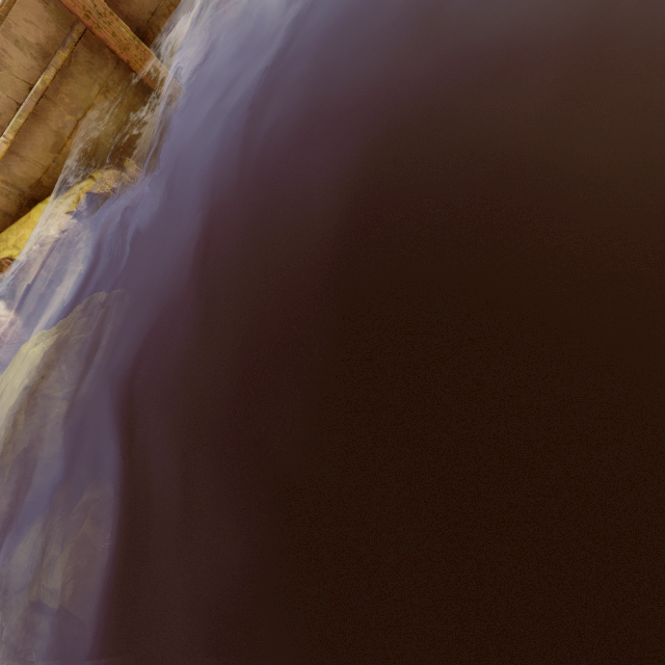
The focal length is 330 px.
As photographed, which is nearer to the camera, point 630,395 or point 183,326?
point 630,395

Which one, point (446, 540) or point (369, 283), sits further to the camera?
point (369, 283)

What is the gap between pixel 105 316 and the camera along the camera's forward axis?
4.18 meters

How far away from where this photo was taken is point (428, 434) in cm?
188

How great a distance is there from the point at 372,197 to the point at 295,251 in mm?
837

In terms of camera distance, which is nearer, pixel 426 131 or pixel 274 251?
pixel 426 131

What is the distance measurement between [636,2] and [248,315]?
350cm

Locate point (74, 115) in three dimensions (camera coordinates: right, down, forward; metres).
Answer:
(-4.23, -3.55, 5.45)

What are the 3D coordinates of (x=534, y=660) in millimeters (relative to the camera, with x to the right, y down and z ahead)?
(817, 1326, 1345)

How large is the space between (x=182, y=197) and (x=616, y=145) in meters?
5.09

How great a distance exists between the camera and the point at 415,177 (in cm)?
262

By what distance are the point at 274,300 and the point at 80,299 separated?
492cm

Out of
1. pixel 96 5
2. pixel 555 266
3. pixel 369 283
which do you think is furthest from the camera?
pixel 96 5

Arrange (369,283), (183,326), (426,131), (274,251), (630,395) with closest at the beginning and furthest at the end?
(630,395), (369,283), (426,131), (274,251), (183,326)

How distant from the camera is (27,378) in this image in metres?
4.02

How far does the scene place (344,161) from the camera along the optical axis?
125 inches

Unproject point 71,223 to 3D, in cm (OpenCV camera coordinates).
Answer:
(-446, -185, 567)

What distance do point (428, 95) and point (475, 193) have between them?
1.26 metres

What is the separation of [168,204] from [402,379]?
4.94 m

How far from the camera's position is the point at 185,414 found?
3139mm

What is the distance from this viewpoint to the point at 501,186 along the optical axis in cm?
218

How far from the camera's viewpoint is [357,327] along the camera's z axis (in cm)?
240

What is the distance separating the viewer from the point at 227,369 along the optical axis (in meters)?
3.04
